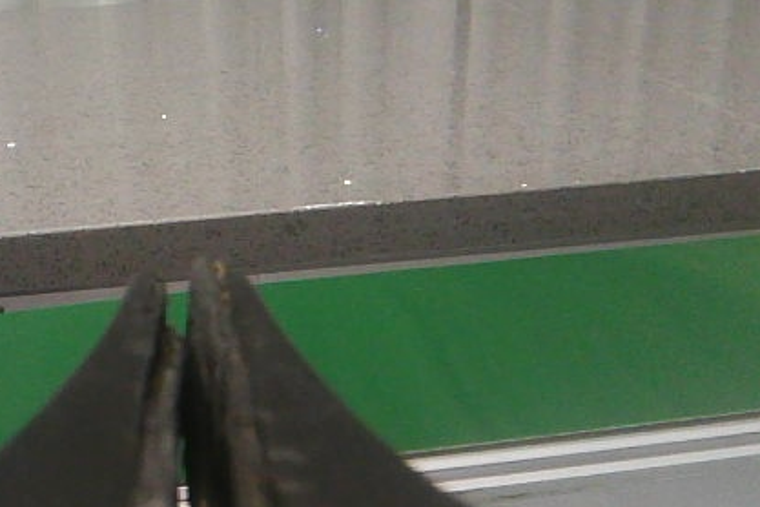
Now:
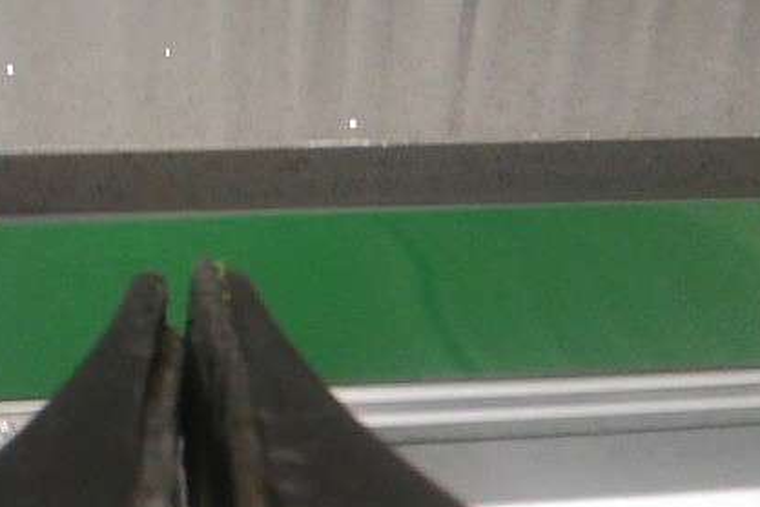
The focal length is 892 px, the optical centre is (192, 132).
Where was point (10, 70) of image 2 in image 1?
[11, 145]
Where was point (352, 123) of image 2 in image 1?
[347, 181]
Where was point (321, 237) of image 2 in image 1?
[323, 304]
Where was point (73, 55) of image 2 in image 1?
[73, 125]
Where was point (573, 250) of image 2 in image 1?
[569, 303]
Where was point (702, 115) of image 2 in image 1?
[690, 153]
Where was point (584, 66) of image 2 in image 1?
[572, 106]
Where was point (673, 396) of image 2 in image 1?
[674, 450]
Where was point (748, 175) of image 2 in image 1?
[739, 210]
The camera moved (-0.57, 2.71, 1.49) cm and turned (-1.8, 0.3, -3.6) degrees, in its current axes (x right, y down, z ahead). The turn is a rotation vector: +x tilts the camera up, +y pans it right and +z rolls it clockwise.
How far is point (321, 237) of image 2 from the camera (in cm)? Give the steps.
Match in image 1: (323, 304)
Lens distortion: small
With the camera's turn undone = (323, 304) rotated by (1.8, -0.3, 3.6) degrees = (307, 283)
Disparity in y = 283 - 237 = 46 px
Pixels from centre = 283 - 132 = 151 px
Depth = (focal length * move down - pixels from centre * move ahead) / disparity = (892 * 2.71 - 151 * 1.49) / 46 = (2417.32 - 224.99) / 46 = 2192.33 / 46 = 47.7 cm
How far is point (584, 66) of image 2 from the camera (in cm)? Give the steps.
Match in image 1: (572, 106)
Lens distortion: small
With the camera's turn undone = (572, 106) rotated by (1.8, -0.3, 3.6) degrees = (569, 102)
Disparity in y = 102 - 66 = 36 px
Pixels from centre = 102 - 132 = -30 px
Depth = (focal length * move down - pixels from centre * move ahead) / disparity = (892 * 2.71 - (-30) * 1.49) / 36 = (2417.32 - (-44.7)) / 36 = 2462.02 / 36 = 68.4 cm
